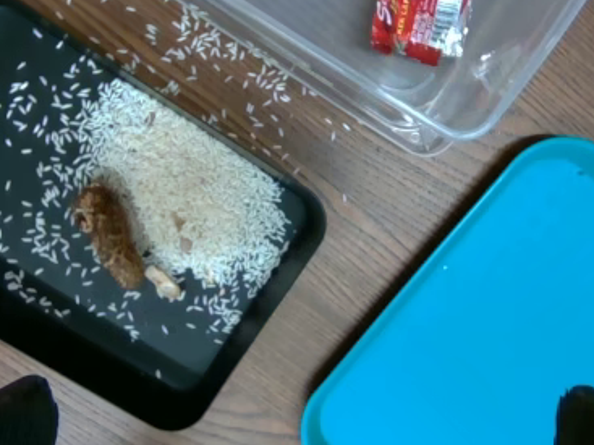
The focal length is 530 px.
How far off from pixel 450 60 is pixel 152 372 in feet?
0.987

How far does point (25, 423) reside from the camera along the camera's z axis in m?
0.087

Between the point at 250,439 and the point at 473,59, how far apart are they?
314 millimetres

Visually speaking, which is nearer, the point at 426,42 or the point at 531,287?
the point at 426,42

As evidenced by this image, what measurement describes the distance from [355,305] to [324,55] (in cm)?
17.4

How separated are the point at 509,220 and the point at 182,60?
0.824ft

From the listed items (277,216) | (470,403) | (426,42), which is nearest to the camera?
(426,42)

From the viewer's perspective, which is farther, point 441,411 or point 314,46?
point 441,411

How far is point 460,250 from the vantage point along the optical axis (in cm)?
37.3

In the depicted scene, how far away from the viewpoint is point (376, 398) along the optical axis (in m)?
0.388

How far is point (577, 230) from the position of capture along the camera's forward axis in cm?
37.3

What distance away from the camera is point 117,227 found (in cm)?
34.9

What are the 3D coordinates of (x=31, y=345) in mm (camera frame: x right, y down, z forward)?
(-181, 84, 363)

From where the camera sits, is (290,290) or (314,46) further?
(290,290)

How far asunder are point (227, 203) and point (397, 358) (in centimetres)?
16.7

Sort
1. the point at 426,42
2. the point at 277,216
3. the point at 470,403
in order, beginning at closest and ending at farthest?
the point at 426,42 → the point at 277,216 → the point at 470,403

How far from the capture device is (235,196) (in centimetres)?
35.8

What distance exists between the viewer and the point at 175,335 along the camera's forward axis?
1.230ft

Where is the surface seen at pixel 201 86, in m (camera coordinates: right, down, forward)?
(-0.063, -0.090, 0.350)

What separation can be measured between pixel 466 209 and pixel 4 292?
1.072ft

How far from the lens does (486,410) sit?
0.392 metres

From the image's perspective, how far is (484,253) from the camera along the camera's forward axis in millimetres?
373

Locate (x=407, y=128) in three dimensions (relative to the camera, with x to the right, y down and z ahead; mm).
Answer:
(76, -64, 358)
